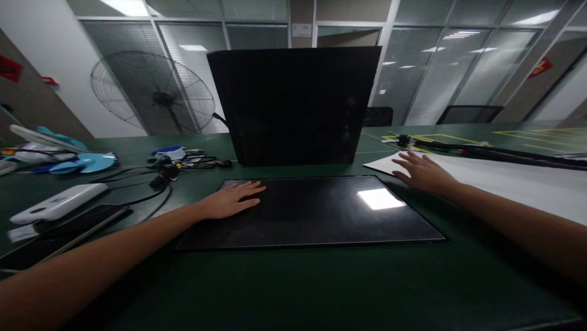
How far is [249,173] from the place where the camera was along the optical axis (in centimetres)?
52.3

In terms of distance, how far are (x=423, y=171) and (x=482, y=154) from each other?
492mm

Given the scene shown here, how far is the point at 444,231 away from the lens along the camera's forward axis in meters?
0.28

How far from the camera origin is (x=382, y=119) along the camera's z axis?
2.01m

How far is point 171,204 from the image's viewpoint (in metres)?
0.40

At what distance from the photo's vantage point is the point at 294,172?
526mm

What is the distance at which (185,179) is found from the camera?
0.52 metres

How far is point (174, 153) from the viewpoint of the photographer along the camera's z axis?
0.65 metres

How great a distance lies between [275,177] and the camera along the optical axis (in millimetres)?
501

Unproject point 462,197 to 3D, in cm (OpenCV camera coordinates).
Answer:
(33.5, 8.6, 32.0)

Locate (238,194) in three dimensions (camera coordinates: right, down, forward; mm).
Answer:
(-126, 88, 364)

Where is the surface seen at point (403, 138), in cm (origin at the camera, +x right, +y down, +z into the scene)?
(55.3, -18.0, 82.0)

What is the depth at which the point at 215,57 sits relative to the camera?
0.39 m

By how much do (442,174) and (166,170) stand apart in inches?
31.94
